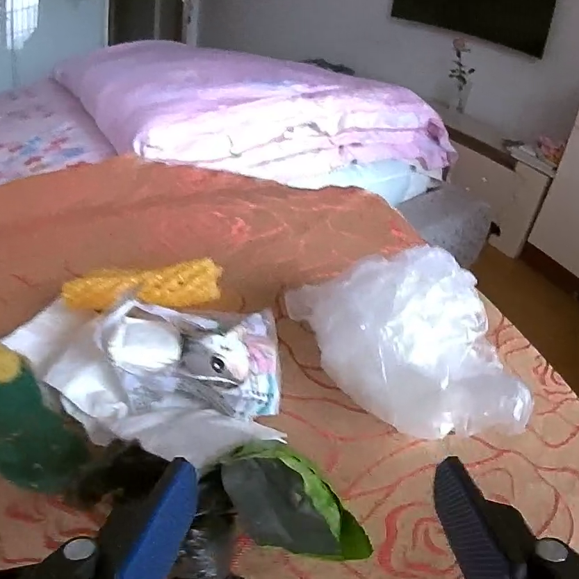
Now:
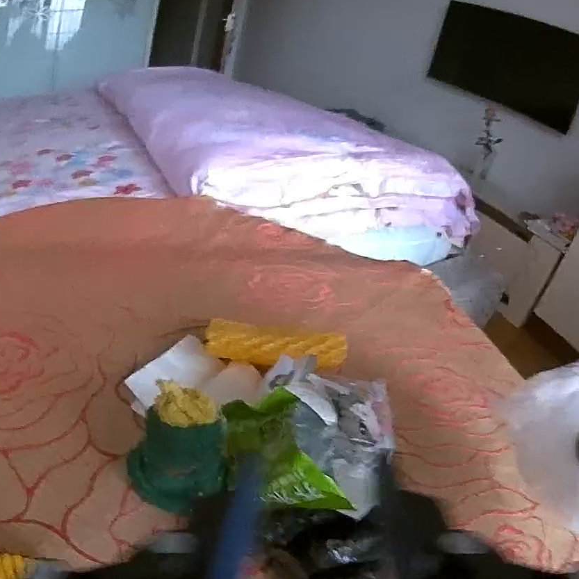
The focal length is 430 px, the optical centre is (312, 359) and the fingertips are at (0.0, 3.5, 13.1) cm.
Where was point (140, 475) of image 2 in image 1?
out of view
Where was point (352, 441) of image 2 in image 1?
[202, 380]
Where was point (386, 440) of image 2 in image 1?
[263, 380]
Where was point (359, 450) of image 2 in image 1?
[222, 393]
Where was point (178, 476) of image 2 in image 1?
[7, 444]
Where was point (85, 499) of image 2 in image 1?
out of view
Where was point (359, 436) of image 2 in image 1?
[211, 374]
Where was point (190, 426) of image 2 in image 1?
out of view
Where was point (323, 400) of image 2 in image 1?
[169, 334]
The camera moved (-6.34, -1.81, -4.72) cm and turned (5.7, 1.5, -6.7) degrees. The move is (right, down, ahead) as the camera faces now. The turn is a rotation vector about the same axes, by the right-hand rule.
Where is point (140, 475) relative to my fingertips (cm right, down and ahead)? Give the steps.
Match in image 1: out of view, so can't triangulate
Depth ≈ 17.4 cm
Right of the camera ≈ -7.6 cm
Down from the camera ≈ 5.1 cm
From the fingertips = (right, down, depth) − fingertips = (-7.6, 5.1, 17.4) − (0.0, 3.5, 13.1) = (-7.6, 1.6, 4.3) cm
Would closing now pinch that exact spot? no
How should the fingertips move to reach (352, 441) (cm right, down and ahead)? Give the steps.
Match in image 1: (202, 380)
Lens distortion: small
Corrected for the turn = (202, 380) rotated by (-5.7, -1.5, 6.7) degrees = (185, 410)
Disparity in x = 185 − 352 = -167 px
Pixels from centre = 185 − 312 = -127 px
Depth = (focal length × move right − pixels from centre × move ahead) / disparity = (430 × (-6.34) − (-127) × (-4.72)) / (-167) = (-2726.2 − 599.44) / (-167) = -3325.64 / (-167) = 19.9 cm
Right of the camera = (x − centre x) × depth / focal length = (352 − 312) × 19.9 / 430 = 1.9 cm
Down from the camera = (y − centre y) × depth / focal length = (441 − 359) × 19.9 / 430 = 3.8 cm
From the fingertips = (right, down, depth) − fingertips = (1.9, 3.8, 19.9) − (0.0, 3.5, 13.1) = (1.9, 0.3, 6.8) cm
Would closing now pinch that exact spot? no
